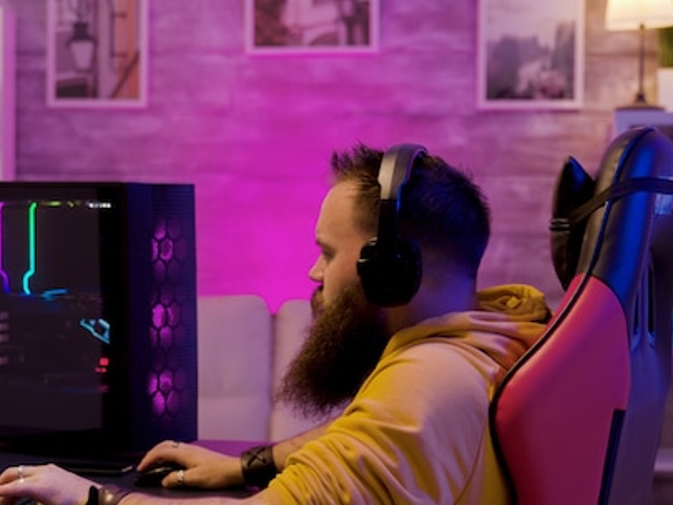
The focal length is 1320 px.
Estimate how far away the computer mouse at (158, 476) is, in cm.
224.0
